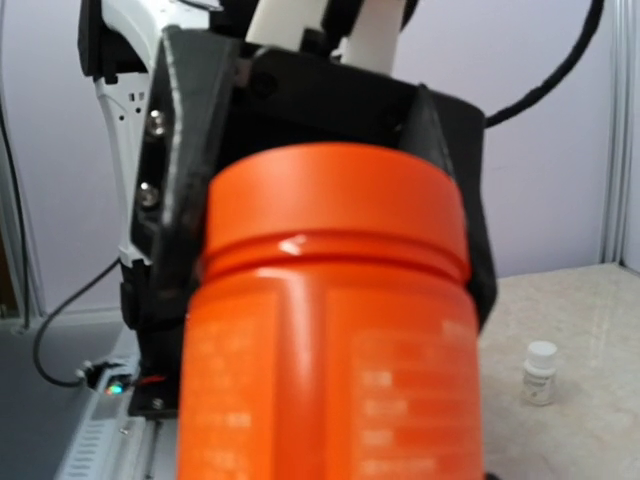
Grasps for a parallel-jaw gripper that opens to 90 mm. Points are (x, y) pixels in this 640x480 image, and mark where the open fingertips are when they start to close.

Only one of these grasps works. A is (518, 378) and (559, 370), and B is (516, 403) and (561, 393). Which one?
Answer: A

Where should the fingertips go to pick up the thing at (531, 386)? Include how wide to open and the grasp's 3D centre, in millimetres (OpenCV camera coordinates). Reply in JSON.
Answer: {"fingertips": [[512, 370], [565, 378]], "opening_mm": 55, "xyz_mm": [228, 136, 484]}

